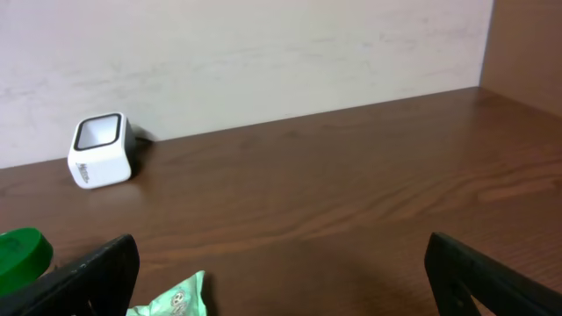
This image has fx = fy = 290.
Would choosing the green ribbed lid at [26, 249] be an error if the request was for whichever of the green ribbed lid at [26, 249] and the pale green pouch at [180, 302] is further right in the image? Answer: yes
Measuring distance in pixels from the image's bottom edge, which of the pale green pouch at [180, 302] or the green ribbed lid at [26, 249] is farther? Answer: the green ribbed lid
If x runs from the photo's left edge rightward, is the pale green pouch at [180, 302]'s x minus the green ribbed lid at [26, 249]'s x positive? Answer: yes
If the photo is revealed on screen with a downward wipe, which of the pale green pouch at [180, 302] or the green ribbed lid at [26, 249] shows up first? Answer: the green ribbed lid
